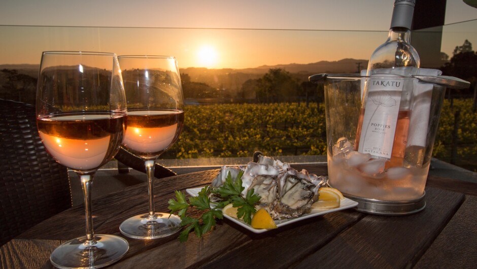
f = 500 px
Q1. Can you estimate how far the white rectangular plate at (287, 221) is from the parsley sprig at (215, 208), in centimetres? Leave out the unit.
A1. 8.6

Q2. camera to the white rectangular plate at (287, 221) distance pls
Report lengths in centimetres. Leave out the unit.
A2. 54.4

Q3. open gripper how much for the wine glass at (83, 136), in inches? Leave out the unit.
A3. 3.2

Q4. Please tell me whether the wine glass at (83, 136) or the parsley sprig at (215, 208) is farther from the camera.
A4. parsley sprig

